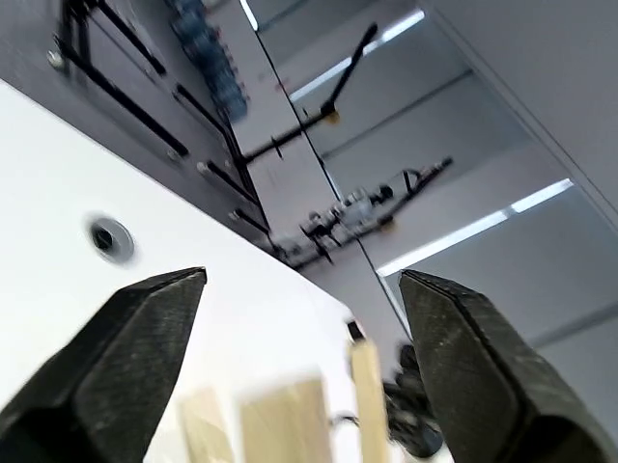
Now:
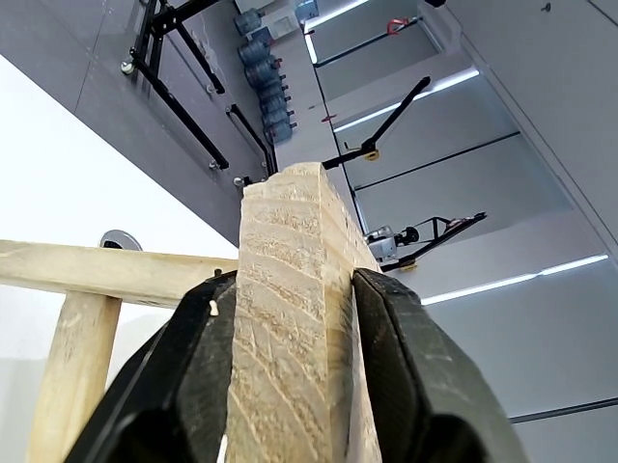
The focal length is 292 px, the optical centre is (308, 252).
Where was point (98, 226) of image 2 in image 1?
[84, 216]
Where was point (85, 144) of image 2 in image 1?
[47, 131]
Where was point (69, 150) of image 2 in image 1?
[32, 140]
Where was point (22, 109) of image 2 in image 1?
out of view
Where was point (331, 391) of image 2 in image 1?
moved
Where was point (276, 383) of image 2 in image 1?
moved
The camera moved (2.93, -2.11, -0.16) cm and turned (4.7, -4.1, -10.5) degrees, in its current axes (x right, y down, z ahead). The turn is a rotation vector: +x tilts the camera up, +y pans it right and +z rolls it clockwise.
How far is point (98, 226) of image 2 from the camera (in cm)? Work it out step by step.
In image 1: (84, 216)
Lens distortion: small
Corrected for the turn = (84, 216) rotated by (-4.7, 4.1, 10.5) degrees = (125, 205)
Shift in x = 125 − 98 = 27 px
Pixels from centre = 125 − 308 = -183 px
Depth = (focal length × move right − pixels from centre × move ahead) ÷ shift = (292 × 2.93 − (-183) × (-0.16)) ÷ 27 = (855.56 − 29.28) ÷ 27 = 826.28 ÷ 27 = 30.6 cm
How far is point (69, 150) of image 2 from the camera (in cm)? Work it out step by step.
In image 1: (32, 140)
Lens distortion: small
Corrected for the turn = (32, 140) rotated by (-4.7, 4.1, 10.5) degrees = (97, 130)
Shift in x = 97 − 69 = 28 px
Pixels from centre = 97 − 308 = -211 px
Depth = (focal length × move right − pixels from centre × move ahead) ÷ shift = (292 × 2.93 − (-211) × (-0.16)) ÷ 28 = (855.56 − 33.76) ÷ 28 = 821.8 ÷ 28 = 29.3 cm
